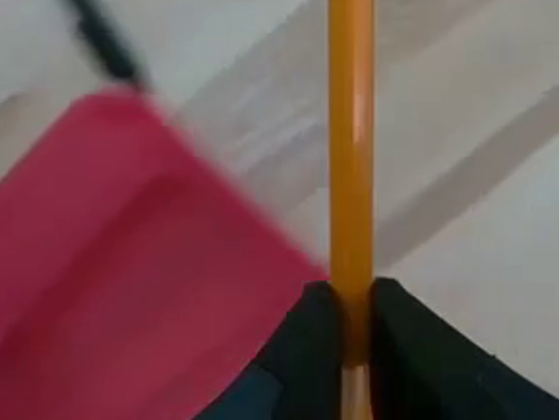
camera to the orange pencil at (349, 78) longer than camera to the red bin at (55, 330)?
No

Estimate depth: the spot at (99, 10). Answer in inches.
I'd say 10.2 in.

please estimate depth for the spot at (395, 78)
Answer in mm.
The depth is 251 mm.

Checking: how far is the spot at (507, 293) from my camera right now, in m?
0.236 m or so.

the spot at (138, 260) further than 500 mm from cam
No

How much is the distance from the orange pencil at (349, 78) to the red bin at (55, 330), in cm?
Just about 18.9 cm.

